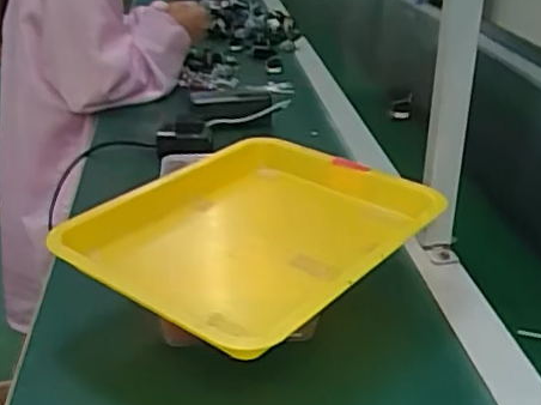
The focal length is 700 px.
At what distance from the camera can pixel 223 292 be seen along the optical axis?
59.5 centimetres

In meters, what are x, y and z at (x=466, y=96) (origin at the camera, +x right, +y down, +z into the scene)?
(0.235, -0.127, 0.843)

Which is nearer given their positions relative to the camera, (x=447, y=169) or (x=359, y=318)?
(x=359, y=318)

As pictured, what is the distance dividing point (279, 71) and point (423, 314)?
736 millimetres

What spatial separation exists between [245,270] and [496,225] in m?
0.708

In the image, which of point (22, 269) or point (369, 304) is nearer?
point (369, 304)

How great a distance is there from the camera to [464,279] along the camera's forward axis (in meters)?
0.736

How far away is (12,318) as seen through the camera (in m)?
1.409

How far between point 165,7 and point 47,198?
16.81 inches

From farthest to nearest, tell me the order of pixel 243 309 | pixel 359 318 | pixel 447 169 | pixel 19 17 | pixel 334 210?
pixel 19 17, pixel 447 169, pixel 334 210, pixel 359 318, pixel 243 309

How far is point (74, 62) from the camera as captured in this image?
3.676ft

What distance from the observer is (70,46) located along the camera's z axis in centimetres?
111.1

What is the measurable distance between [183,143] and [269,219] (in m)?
0.306

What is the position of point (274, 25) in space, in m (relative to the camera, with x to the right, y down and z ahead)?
(0.009, -0.387, 1.528)

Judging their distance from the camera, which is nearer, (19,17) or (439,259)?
(439,259)

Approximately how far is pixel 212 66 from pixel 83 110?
0.298m

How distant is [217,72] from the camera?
4.230ft

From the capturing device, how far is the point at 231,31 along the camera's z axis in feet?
5.087

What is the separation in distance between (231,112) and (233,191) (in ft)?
0.995

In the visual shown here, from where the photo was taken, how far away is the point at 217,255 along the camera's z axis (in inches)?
24.96

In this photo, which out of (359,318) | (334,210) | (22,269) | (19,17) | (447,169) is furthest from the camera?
(22,269)

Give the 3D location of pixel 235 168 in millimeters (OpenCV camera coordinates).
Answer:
(-40, -39, 788)

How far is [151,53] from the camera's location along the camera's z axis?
1.159m
